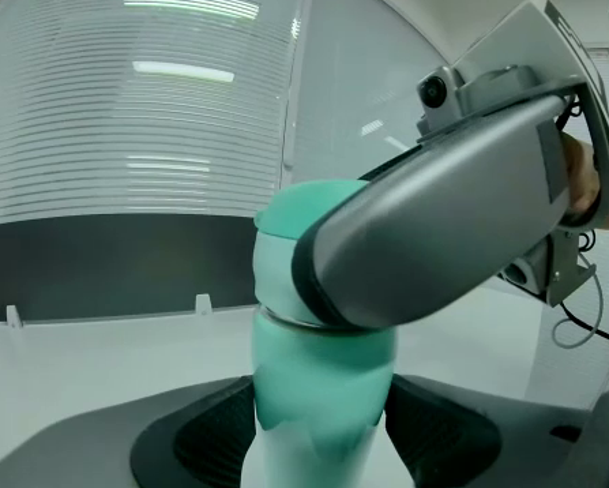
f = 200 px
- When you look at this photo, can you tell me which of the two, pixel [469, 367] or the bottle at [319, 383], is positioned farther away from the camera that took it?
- Pixel [469, 367].
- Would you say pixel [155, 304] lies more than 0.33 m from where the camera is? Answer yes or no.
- Yes.
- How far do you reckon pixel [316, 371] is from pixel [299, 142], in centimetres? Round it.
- 68 cm.
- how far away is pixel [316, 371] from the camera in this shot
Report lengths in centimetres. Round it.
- 6 cm.
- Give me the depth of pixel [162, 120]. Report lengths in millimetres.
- 452 mm.
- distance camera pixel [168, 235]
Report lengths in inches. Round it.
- 18 in.
